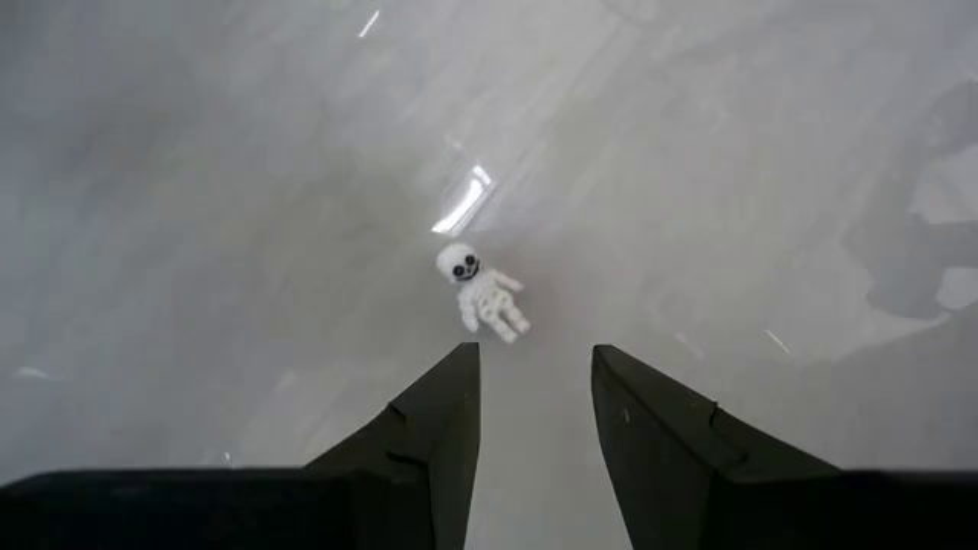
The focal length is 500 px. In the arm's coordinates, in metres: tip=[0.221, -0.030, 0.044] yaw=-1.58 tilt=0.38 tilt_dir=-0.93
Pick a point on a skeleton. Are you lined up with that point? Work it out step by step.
Skeleton: at (482, 287)
Spot straight below the gripper: (479, 323)
Offset right in the image ≈ 0.000 m
Offset up in the image ≈ 0.012 m
Image right, in the arm's axes = (cos(yaw), sin(yaw)) = (cos(-1.58), sin(-1.58)) = (-0.009, -1.000)
Image up, in the arm's axes = (-sin(yaw), cos(yaw)) = (1.000, -0.009)
Move = offset right × image right + offset up × image up = 0.000 × (-0.009, -1.000) + 0.012 × (1.000, -0.009) = (0.012, 0.000) m
New position = tip + move = (0.221, -0.030) + (0.012, 0.000) = (0.233, -0.030) m
Distance to move = √(0.012² + 0.000²) = 0.012 m
Lined up (within 0.02 m)? 0.012 < 0.02, so yes
